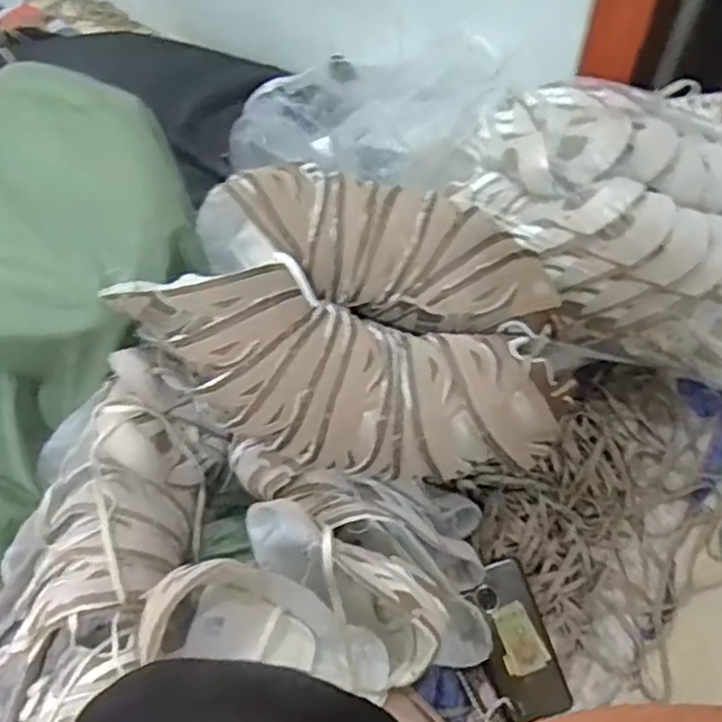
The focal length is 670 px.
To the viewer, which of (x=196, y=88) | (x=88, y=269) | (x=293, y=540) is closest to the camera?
(x=293, y=540)

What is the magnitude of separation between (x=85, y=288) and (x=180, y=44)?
96.3 centimetres

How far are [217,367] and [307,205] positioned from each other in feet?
0.683

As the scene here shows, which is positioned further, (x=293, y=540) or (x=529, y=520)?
(x=529, y=520)

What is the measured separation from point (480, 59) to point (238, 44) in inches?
25.03

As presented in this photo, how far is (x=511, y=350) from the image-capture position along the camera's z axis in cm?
63.4

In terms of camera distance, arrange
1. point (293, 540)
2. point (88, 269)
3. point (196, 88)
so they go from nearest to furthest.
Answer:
point (293, 540), point (88, 269), point (196, 88)

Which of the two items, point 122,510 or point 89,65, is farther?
point 89,65

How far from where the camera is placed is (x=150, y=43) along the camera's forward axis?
1528 mm

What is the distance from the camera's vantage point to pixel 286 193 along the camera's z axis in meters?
0.744

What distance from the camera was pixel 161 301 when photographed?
685mm

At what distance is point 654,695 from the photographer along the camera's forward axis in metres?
0.756

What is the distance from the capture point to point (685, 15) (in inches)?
41.36

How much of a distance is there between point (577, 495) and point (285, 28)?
3.202 feet

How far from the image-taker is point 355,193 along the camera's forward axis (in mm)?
753

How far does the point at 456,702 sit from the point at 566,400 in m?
0.381

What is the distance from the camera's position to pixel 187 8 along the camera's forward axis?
146.0cm

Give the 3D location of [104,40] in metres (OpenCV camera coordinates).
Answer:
(-0.578, -0.722, 1.519)

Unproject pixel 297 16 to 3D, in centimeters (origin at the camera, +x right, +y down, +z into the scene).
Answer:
(-11.3, -61.6, 120.3)

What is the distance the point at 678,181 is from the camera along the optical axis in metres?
0.765

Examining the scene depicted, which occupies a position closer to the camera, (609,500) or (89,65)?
(609,500)

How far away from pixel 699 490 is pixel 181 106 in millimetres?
1157

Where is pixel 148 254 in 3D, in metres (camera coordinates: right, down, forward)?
(-0.259, -0.130, 0.819)
